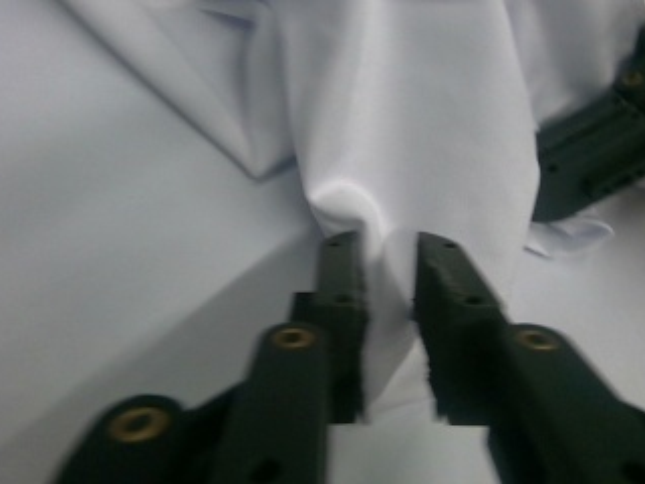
The z-distance from the camera to the spot at pixel (406, 353) is 11 cm.
Of the spot at pixel (333, 198) and the spot at pixel (639, 361), the camera is farther from the spot at pixel (639, 361).
The range offset of the spot at pixel (563, 222) beyond the spot at pixel (444, 53) is 4 cm.
The direct distance between the spot at pixel (444, 53) and the spot at pixel (333, 198) works out to 6 cm.
Between the spot at pixel (436, 347) and the spot at pixel (307, 27), the one closer to the camera is the spot at pixel (436, 347).
The actual distance between the spot at pixel (436, 347) and the spot at pixel (639, 361) is close to 13 cm.
